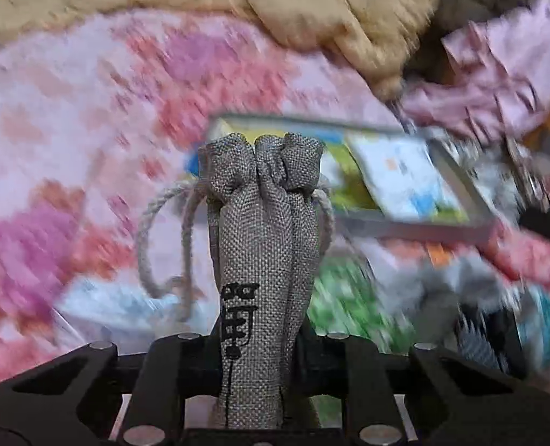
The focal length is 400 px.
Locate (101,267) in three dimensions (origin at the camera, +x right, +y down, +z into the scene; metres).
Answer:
(-0.149, 0.038, 0.323)

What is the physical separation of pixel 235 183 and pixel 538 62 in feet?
2.34

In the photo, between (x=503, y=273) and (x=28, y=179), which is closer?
(x=28, y=179)

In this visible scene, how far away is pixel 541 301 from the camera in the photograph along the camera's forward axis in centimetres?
28.7

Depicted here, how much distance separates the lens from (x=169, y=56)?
651 millimetres

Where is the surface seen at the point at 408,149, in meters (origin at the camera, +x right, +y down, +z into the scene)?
(0.170, -0.094, 0.491)

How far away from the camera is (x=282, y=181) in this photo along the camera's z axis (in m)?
0.13

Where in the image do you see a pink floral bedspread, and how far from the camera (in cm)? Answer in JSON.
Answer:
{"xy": [15, 176], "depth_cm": 34.4}

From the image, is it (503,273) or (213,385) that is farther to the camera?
(503,273)

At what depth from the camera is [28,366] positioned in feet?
0.68

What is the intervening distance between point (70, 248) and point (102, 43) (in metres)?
0.46

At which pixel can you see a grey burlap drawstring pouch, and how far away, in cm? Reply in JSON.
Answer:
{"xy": [259, 240], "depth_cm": 11.7}

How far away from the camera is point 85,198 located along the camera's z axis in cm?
37.0

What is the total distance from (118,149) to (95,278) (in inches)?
9.27

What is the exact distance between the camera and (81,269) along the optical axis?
0.31 metres

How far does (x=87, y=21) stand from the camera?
634 millimetres

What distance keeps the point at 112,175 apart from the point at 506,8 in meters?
0.94

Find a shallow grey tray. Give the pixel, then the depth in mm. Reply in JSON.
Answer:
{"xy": [415, 226], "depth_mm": 428}

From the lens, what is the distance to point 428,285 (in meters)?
0.31

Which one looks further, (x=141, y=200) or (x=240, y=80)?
(x=240, y=80)
